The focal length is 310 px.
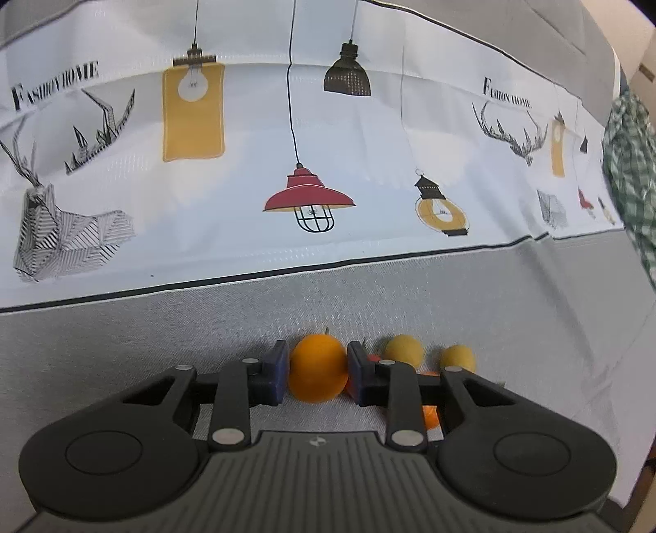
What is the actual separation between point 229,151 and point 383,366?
24.1cm

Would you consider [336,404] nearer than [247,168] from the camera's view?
Yes

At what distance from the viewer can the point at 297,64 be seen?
264 millimetres

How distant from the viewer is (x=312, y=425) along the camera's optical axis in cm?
16.9

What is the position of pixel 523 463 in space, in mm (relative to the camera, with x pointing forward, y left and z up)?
(43, -42, -39)

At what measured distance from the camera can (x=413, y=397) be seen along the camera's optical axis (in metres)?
0.079

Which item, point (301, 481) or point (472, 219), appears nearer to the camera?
point (301, 481)

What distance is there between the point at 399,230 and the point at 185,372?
0.733ft

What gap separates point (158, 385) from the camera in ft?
0.272

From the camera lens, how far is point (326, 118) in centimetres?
29.3

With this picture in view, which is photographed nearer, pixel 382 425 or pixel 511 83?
pixel 382 425

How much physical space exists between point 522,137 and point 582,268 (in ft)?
0.757

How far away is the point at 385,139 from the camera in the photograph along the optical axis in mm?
312

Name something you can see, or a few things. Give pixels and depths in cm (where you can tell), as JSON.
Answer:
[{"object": "lamp-printed banner", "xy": [311, 135], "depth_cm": 28.8}, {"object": "table", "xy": [511, 294], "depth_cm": 25.9}, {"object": "red tomato", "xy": [373, 356]}]

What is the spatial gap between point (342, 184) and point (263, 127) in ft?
0.325

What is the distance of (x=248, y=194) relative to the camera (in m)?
0.247

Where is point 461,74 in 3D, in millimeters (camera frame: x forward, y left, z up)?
(323, -196, 277)

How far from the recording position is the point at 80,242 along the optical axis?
0.621 ft
